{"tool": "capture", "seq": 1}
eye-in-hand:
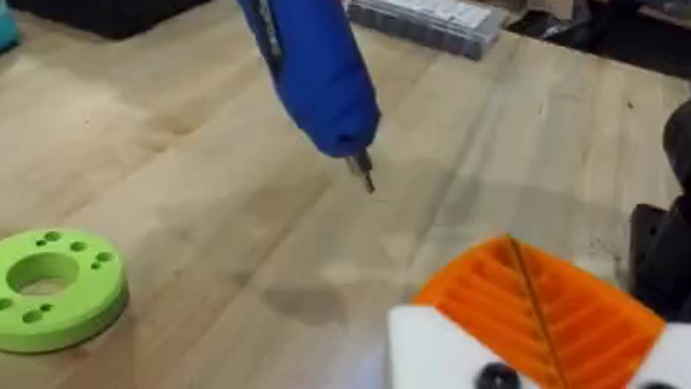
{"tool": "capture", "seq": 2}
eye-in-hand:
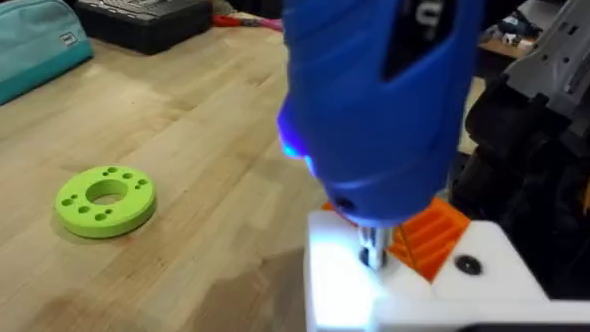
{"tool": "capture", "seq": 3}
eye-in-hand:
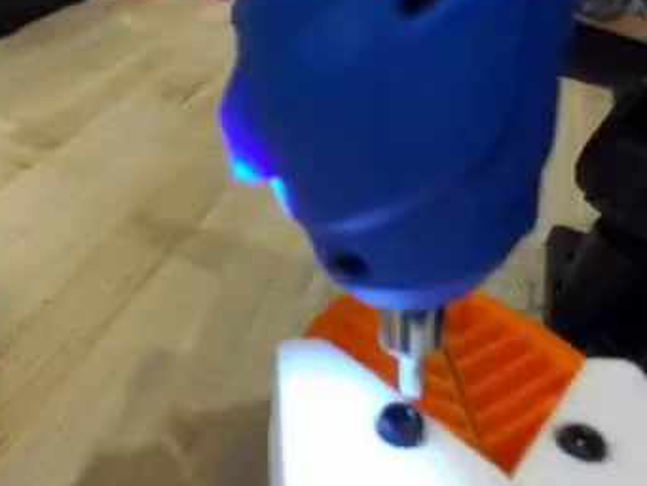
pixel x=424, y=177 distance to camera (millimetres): 124
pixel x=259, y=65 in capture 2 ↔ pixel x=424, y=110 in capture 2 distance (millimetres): 642
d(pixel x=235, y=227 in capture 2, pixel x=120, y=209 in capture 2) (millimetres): 111
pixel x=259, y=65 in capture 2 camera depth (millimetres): 715
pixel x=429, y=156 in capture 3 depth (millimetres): 123
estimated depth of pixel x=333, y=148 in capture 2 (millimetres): 120
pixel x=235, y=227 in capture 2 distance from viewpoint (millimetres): 375
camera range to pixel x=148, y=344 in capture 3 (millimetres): 383
